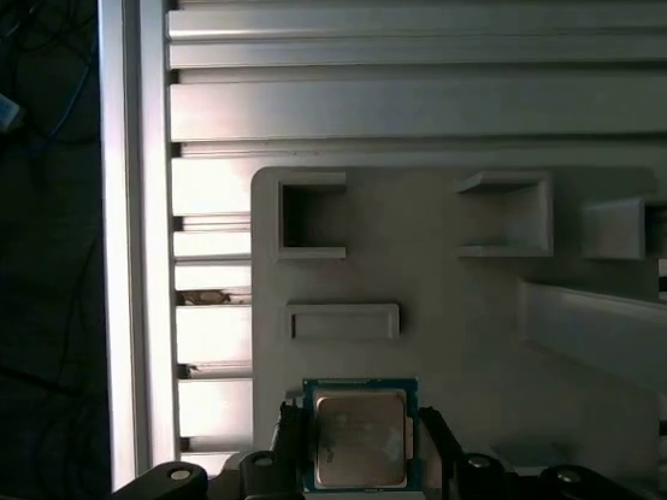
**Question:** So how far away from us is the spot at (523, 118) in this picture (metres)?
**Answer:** The depth is 0.259 metres.

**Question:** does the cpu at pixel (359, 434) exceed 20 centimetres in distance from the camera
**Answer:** No.

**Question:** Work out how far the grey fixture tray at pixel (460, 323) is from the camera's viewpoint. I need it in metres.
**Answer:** Roughly 0.253 metres.

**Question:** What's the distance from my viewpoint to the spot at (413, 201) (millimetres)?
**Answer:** About 251 millimetres from the camera.

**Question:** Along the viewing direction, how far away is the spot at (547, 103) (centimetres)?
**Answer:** It's 26.0 centimetres away.

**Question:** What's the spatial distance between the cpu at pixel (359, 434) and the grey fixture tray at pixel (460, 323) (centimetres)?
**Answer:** Straight line: 11.9 centimetres.

